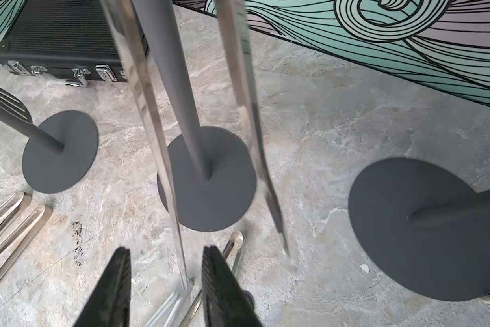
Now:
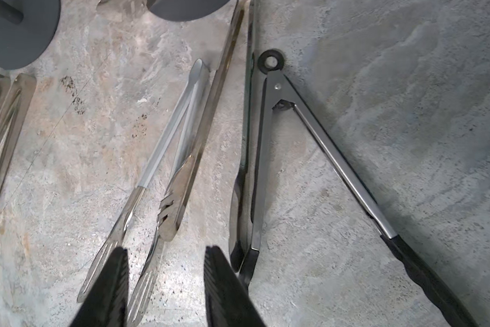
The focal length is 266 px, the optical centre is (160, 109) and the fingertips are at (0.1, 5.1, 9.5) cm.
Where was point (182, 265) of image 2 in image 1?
out of view
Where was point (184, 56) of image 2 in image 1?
[177, 258]
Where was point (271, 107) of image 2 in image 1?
out of view
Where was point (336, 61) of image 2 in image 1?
out of view
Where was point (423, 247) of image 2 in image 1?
out of view
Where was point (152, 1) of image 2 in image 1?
[166, 195]
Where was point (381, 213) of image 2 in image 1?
out of view
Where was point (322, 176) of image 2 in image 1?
out of view
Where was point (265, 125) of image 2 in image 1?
out of view
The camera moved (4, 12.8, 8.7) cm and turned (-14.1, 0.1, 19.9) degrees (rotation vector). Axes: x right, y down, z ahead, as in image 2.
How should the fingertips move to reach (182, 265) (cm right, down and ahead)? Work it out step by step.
Same point in image 1: out of view, so can't triangulate
Estimated depth ≈ 25.2 cm
Right of the camera ≈ 2.2 cm
Down from the camera ≈ 13.8 cm
Offset = (right, down, depth) - fingertips = (2.2, 13.8, 25.2) - (0.1, 5.1, 9.5) = (2.1, 8.7, 15.7) cm
Between the fingers? no
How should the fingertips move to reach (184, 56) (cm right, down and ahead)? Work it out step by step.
Same point in image 1: (177, 258)
Lens distortion: small, but non-square pixels can throw off triangulation
Estimated depth ≈ 28.8 cm
Right of the camera ≈ 2.6 cm
Down from the camera ≈ -5.3 cm
Offset = (right, down, depth) - fingertips = (2.6, -5.3, 28.8) - (0.1, 5.1, 9.5) = (2.5, -10.4, 19.3) cm
Between the fingers? no
